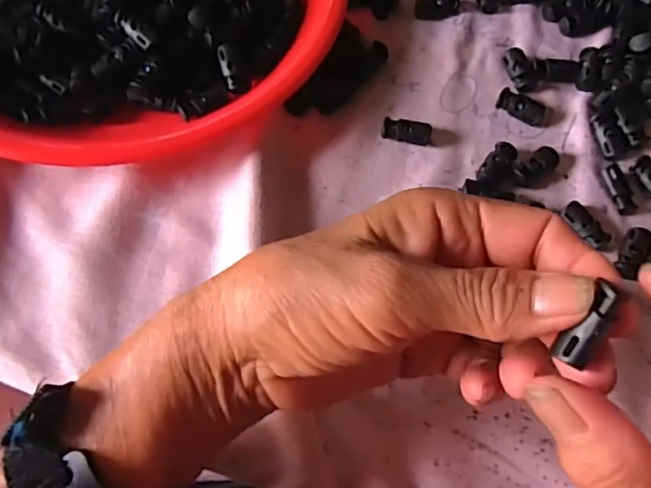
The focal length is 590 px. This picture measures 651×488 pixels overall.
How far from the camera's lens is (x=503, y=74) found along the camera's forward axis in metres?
0.35

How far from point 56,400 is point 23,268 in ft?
0.34

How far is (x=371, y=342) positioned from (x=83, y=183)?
203 mm

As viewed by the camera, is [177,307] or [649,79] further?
[649,79]

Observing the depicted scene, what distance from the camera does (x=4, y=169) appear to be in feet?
1.01

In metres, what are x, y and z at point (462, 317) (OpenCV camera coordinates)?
(0.041, 0.022, 0.179)

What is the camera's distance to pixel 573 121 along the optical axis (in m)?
0.34

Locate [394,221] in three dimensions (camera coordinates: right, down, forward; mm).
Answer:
(23, -8, 200)

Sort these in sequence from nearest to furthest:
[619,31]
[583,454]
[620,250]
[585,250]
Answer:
[583,454] < [585,250] < [620,250] < [619,31]

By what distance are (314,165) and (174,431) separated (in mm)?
161

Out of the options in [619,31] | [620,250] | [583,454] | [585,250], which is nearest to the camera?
[583,454]

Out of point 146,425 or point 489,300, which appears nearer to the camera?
point 489,300

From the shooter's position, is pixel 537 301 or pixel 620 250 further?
pixel 620 250

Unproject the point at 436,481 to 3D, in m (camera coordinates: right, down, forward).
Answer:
(0.048, 0.102, 0.261)

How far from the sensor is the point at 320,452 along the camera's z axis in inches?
10.19

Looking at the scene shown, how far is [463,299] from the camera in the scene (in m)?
0.18

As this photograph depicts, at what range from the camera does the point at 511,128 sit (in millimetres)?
335

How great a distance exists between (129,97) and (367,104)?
13.2 cm

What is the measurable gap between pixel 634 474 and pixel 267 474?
6.12 inches

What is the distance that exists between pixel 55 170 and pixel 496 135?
244mm

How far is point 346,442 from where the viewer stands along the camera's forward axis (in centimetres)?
26.6

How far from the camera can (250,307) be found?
19.0 cm

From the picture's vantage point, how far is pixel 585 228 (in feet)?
1.00
